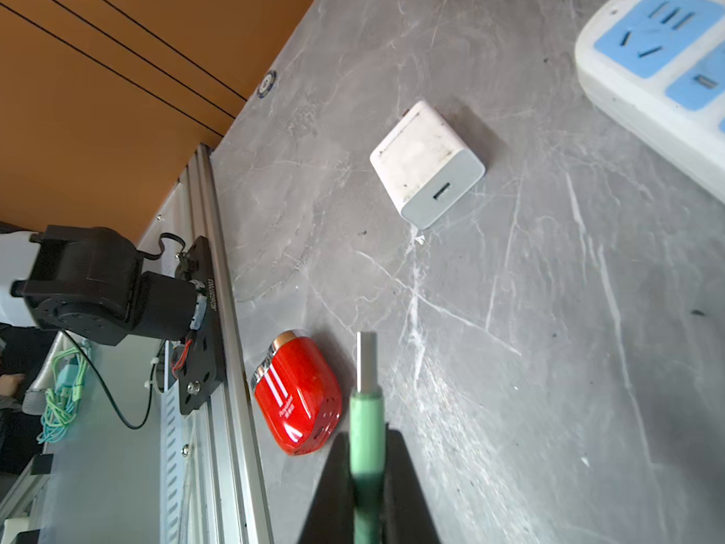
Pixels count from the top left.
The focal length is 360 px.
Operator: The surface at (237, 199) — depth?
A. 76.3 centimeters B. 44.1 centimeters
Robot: B. 44.1 centimeters
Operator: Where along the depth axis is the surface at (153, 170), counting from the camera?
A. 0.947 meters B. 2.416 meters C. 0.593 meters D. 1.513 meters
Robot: C. 0.593 meters
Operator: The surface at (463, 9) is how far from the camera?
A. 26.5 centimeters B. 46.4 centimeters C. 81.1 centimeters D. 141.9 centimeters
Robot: A. 26.5 centimeters
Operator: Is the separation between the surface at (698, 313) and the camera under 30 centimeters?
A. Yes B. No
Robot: A. Yes
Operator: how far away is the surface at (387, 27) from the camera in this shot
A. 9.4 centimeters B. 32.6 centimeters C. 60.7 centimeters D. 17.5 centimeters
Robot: B. 32.6 centimeters
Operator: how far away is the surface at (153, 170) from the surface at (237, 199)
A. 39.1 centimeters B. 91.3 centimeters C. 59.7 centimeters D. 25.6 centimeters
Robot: D. 25.6 centimeters
